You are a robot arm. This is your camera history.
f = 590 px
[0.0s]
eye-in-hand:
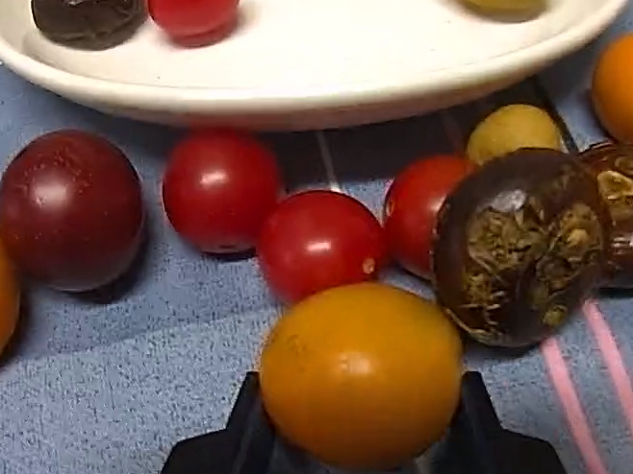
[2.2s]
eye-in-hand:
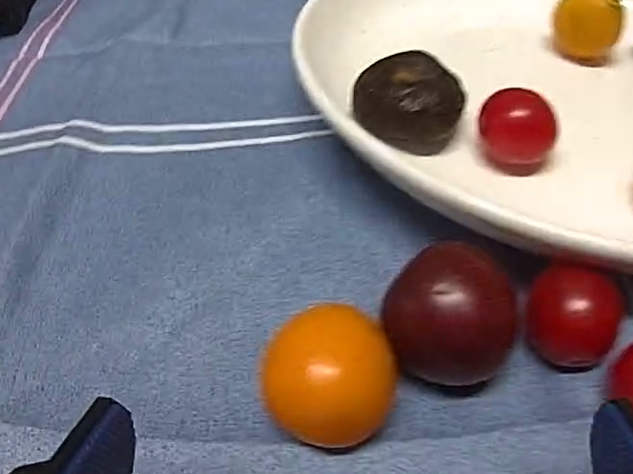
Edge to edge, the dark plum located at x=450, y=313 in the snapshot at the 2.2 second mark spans 3.8 centimetres.
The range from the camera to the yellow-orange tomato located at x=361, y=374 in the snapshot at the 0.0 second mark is 9.6 centimetres.
